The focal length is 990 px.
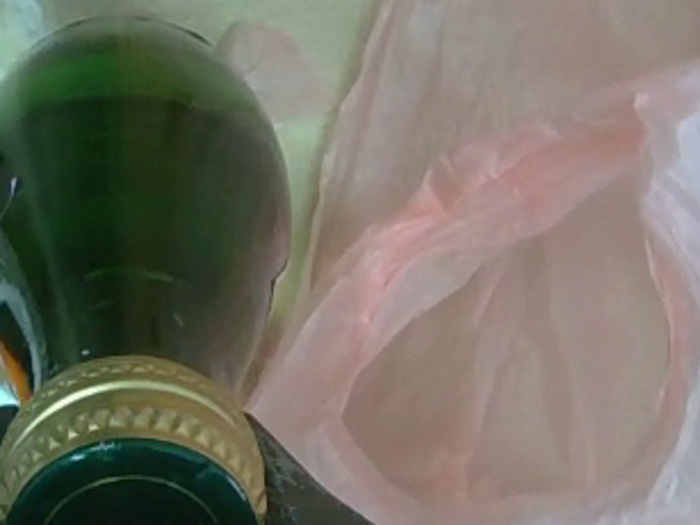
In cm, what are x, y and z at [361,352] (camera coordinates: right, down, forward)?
(0.2, 2.3, 26.1)

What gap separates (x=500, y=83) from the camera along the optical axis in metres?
0.30

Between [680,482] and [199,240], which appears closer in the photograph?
[199,240]

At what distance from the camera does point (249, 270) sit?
0.501 ft

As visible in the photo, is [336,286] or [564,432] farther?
[564,432]

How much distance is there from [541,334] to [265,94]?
0.366 ft

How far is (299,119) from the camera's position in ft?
0.95

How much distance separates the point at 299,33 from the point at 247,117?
4.64 inches

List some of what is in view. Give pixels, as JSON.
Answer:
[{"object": "green glass bottle", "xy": [124, 195]}]

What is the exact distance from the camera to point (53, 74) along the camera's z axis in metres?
0.17

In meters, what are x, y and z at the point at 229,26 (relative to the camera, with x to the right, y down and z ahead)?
(-0.035, -0.067, 0.282)

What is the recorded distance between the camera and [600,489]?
0.610ft

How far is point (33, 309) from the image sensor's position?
0.14 m

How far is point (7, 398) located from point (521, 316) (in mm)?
168

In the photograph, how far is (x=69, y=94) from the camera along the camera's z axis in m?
0.16

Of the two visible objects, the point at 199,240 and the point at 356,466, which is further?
the point at 356,466

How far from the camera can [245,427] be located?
106 mm

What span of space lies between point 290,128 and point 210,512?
0.20m
